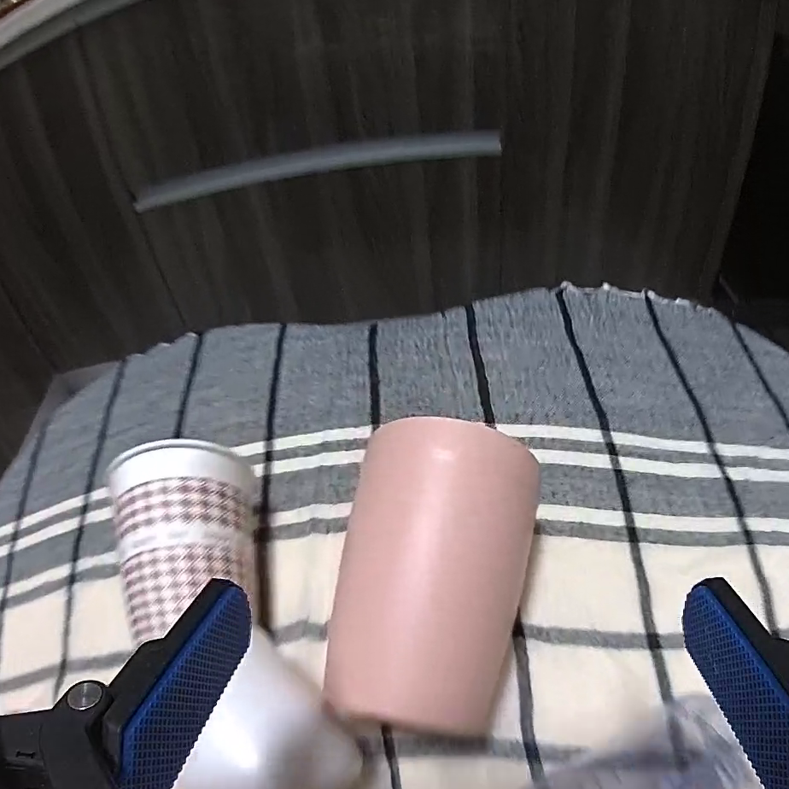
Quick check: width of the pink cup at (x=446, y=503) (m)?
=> roughly 0.066 m
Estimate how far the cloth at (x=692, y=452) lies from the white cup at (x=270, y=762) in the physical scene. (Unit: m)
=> roughly 0.247 m
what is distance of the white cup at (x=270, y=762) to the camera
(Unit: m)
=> roughly 0.131 m
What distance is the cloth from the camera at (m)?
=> roughly 0.268 m
